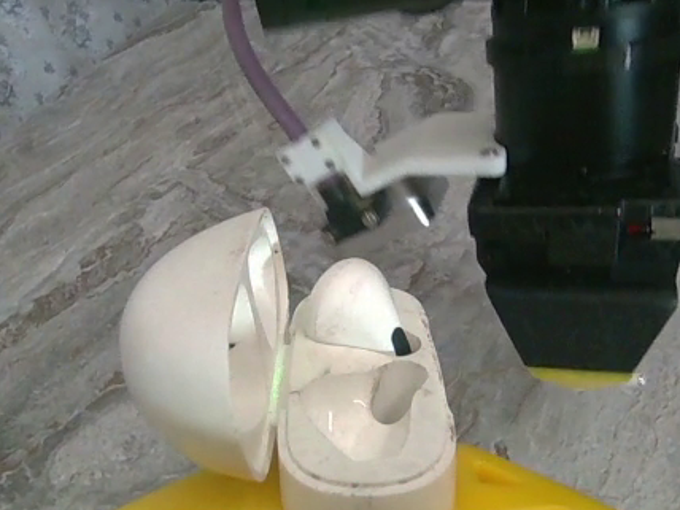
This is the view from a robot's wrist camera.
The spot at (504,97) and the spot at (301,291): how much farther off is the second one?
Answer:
17.5 cm
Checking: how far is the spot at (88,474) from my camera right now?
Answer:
31.0 cm
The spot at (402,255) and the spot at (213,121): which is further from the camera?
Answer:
the spot at (213,121)
